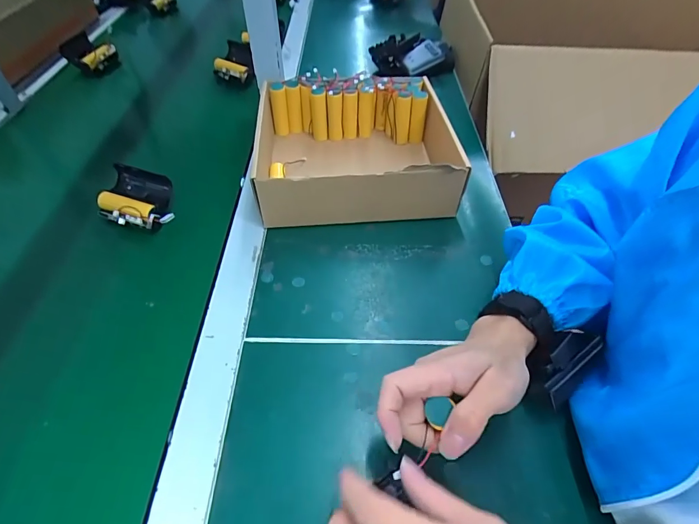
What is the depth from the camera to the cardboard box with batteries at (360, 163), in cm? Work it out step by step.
Opposite edges: (249, 166), (469, 160)
True size across the line of sight ≈ 28.9 cm
Size in pixels = sqrt((469 - 249)^2 + (166 - 160)^2) = 220 px
Focal length ≈ 390 px
Depth = focal length * true size / size in pixels = 390 * 28.9 / 220 = 51.2 cm
